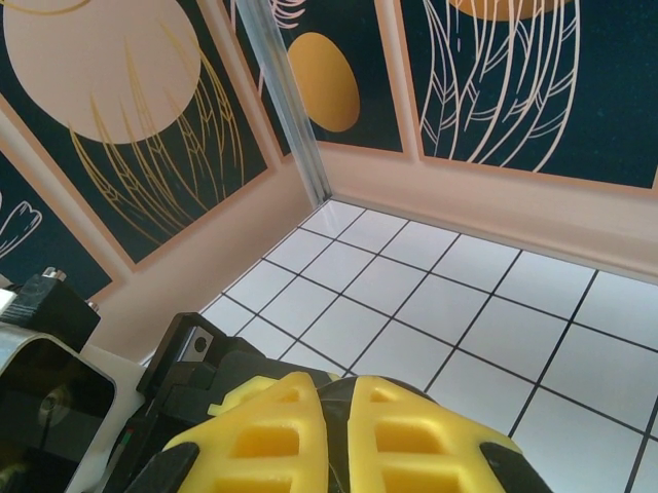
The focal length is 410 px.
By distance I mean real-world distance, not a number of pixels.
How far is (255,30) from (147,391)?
2.316 ft

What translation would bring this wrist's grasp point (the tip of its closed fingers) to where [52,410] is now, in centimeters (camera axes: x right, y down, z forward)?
(-6.8, 0.4, 0.4)

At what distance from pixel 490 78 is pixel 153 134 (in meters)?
0.502

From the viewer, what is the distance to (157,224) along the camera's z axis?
685 mm

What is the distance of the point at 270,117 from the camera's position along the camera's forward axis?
0.785m

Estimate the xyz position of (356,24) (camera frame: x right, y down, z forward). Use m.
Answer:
(0.041, -0.334, 0.593)

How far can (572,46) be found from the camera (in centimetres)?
43.1

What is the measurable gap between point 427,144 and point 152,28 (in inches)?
17.79

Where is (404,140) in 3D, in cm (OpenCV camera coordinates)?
(12.6, -18.4, 67.3)

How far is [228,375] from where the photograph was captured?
0.134 meters

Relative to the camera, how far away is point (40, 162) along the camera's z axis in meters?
0.546

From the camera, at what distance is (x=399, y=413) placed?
0.237ft

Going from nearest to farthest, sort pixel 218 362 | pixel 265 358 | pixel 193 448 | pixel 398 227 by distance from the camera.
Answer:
pixel 193 448 < pixel 265 358 < pixel 218 362 < pixel 398 227

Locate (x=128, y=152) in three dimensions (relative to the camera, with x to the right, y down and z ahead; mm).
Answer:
(-309, -151, 621)

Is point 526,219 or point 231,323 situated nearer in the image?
point 526,219

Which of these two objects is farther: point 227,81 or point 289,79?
point 289,79

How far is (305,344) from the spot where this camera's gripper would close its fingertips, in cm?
50.5

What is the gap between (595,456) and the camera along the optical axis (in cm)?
38.2

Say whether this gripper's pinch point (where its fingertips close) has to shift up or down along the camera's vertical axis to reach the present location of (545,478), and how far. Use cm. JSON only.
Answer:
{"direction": "down", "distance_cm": 18.2}

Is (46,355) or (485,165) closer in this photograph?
(46,355)

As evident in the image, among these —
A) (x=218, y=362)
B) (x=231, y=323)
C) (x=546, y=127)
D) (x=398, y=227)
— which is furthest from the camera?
(x=398, y=227)

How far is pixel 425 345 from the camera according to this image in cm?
52.8

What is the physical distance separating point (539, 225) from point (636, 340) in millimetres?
205

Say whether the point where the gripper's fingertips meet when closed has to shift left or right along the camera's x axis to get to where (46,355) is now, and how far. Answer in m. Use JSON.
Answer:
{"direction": "left", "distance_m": 0.066}

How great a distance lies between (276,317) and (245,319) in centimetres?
5.5

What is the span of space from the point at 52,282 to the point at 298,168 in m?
0.784

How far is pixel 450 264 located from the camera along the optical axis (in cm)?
62.4
